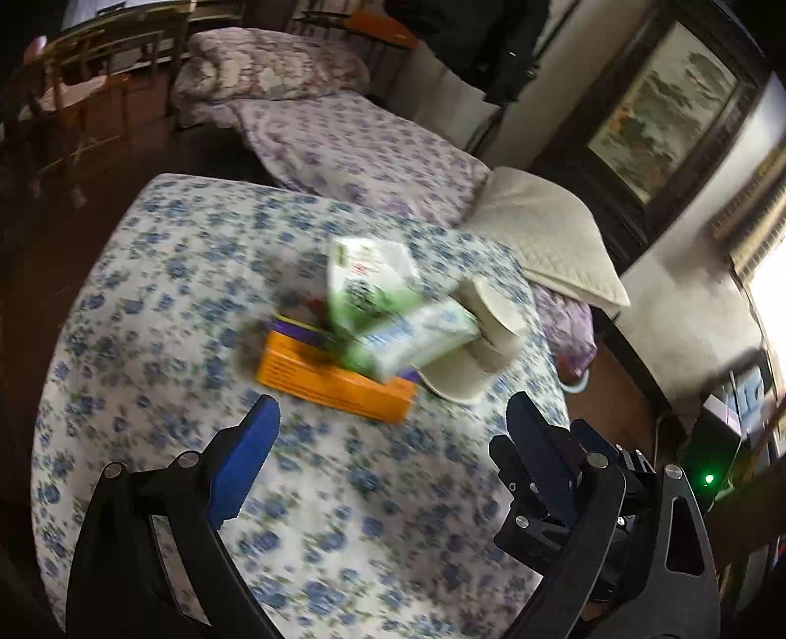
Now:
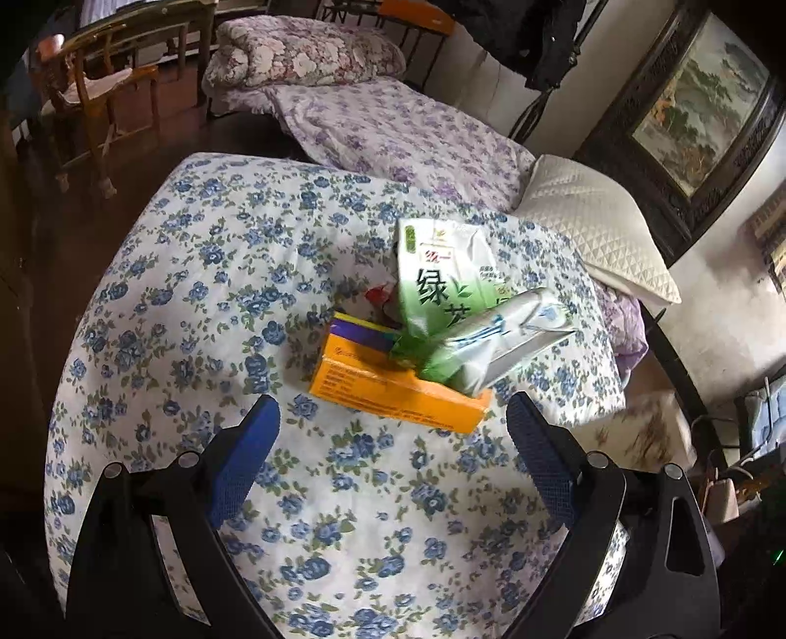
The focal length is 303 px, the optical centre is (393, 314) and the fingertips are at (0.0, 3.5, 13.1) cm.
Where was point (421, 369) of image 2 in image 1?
[347, 364]
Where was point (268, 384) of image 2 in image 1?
[224, 381]
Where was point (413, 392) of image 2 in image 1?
[345, 383]
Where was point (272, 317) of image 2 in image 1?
[227, 325]
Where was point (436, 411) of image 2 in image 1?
[366, 401]
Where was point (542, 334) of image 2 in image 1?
[445, 335]
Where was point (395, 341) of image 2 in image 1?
[326, 340]
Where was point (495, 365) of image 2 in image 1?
[406, 360]
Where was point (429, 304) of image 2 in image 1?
[356, 310]
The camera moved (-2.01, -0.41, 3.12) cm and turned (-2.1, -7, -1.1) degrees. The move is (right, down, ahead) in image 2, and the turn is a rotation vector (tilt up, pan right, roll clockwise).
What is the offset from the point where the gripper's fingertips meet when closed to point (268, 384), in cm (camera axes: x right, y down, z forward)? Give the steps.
Match in image 1: (224, 381)
Lens distortion: too large to triangulate
Estimated depth: about 16.0 cm
Right of the camera: about -7.1 cm
Down from the camera: about 4.0 cm
From the fingertips = (right, down, depth) - fingertips = (-7.1, 4.0, 16.0) - (0.0, 3.5, 13.1) = (-7.1, 0.5, 2.9) cm
Would closing now pinch that exact spot? no
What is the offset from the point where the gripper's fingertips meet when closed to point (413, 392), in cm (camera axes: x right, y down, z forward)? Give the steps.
Match in image 1: (345, 383)
Lens distortion: too large to triangulate
Estimated depth: about 14.8 cm
Right of the camera = (x - centre x) * depth / focal length = (413 - 393) * 14.8 / 303 = 1.0 cm
Down from the camera = (y - centre y) * depth / focal length = (392 - 314) * 14.8 / 303 = 3.8 cm
From the fingertips = (right, down, depth) - fingertips = (1.0, 3.8, 14.8) - (0.0, 3.5, 13.1) = (1.0, 0.3, 1.7) cm
Would closing now pinch that exact spot? no
